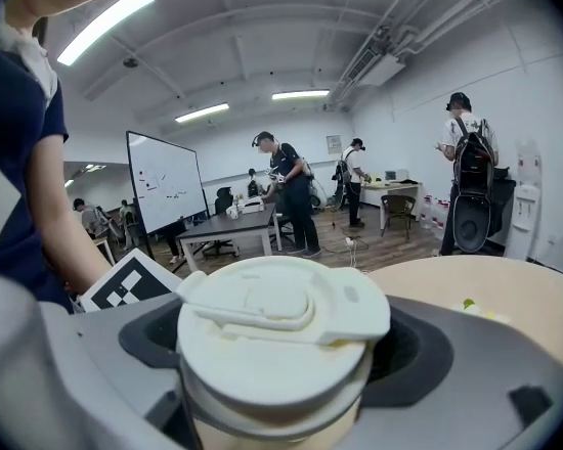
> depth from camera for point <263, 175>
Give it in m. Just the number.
3.822
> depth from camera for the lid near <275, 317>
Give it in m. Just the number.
0.065
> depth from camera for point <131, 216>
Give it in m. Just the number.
2.602
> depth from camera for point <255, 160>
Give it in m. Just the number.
3.694
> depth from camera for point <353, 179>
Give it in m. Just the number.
2.501
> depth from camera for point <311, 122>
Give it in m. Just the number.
3.516
